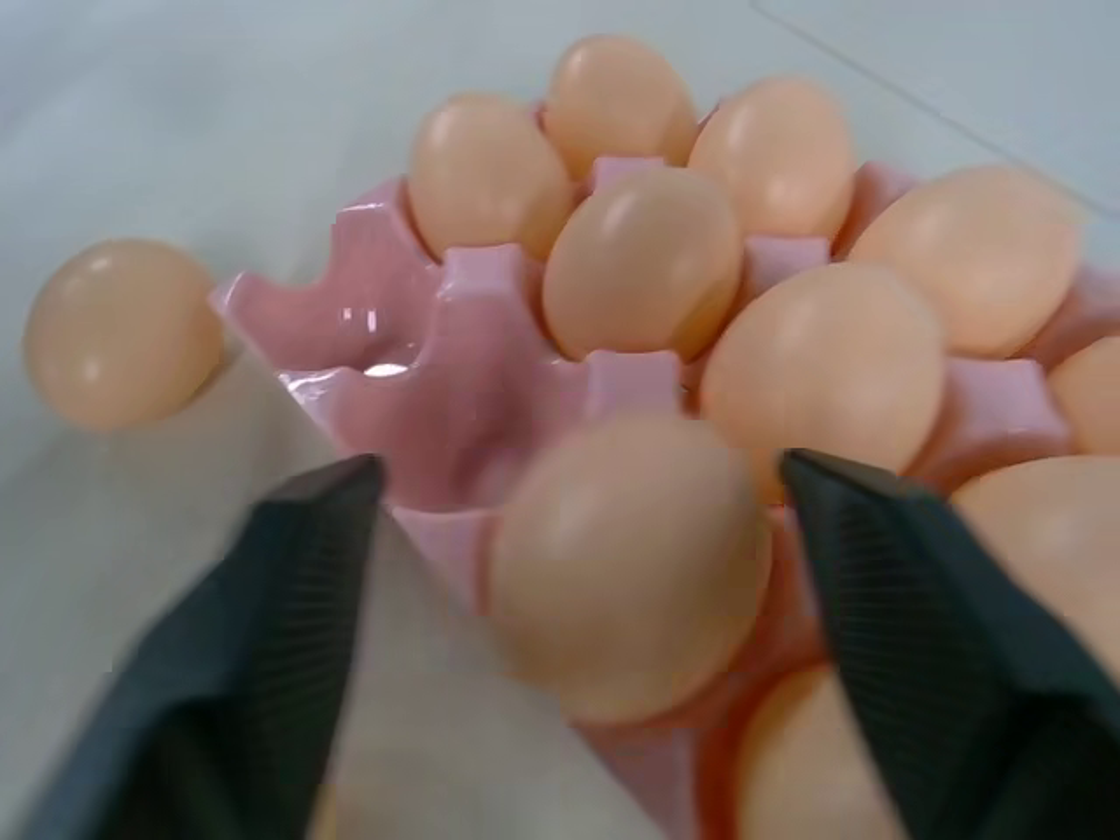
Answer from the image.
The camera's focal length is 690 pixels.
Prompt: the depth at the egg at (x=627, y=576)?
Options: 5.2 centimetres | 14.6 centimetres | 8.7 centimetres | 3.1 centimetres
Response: 8.7 centimetres

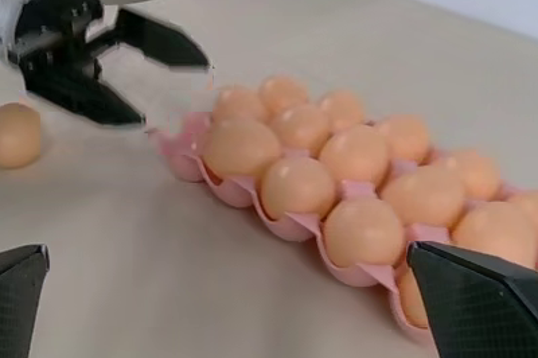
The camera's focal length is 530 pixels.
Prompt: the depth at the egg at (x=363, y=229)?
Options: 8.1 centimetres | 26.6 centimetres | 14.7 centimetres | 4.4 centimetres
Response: 26.6 centimetres

